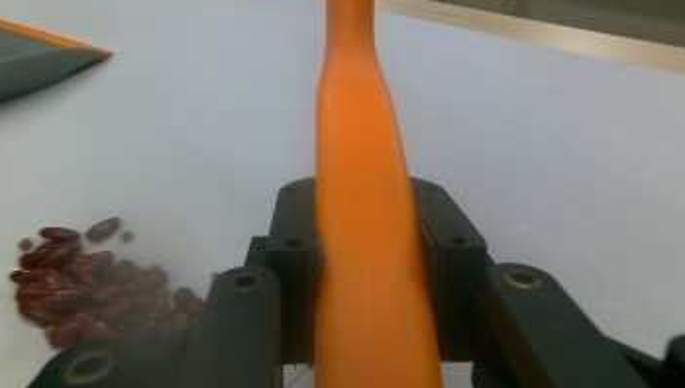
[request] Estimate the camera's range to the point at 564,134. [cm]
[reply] Close to 25.1 centimeters.
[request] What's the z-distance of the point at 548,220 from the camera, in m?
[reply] Roughly 0.203 meters from the viewpoint.
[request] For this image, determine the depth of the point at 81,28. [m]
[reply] Around 0.331 meters.
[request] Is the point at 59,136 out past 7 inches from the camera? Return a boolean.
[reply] True
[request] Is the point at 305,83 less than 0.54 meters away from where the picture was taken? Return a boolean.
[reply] True
